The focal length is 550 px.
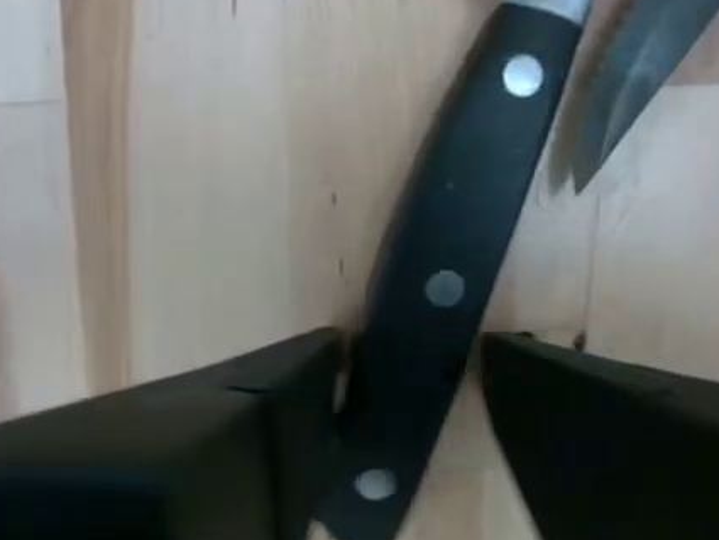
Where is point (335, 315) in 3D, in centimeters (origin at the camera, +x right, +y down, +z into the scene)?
(-0.5, 0.9, 10.6)

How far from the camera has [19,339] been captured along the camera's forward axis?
11.1cm

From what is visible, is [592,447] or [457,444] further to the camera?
[457,444]

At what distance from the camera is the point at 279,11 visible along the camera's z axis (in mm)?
100

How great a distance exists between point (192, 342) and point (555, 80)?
8.1 centimetres

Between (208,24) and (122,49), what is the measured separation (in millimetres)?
17

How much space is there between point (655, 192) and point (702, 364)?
0.112ft

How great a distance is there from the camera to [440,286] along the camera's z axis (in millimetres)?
92

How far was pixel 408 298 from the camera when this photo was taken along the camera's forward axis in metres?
0.09

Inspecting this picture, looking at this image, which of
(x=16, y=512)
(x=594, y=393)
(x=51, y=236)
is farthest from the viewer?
(x=51, y=236)

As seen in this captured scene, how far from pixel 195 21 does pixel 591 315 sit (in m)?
0.09

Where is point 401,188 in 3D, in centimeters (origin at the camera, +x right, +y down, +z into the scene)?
(0.8, -1.5, 10.2)

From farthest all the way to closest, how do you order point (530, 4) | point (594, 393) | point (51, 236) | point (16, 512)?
1. point (51, 236)
2. point (530, 4)
3. point (594, 393)
4. point (16, 512)

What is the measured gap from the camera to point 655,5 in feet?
0.29

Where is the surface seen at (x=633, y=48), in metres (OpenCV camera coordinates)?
(0.046, -0.037, 0.090)

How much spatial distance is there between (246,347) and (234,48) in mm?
57

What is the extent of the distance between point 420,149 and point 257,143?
0.100 ft

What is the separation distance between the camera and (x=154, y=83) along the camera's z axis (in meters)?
0.10

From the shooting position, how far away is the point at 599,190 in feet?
0.33

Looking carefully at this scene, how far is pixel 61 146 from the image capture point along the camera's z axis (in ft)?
0.34

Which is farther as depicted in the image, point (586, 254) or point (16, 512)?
point (586, 254)

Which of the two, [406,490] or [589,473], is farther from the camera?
[406,490]

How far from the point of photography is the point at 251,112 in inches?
4.03
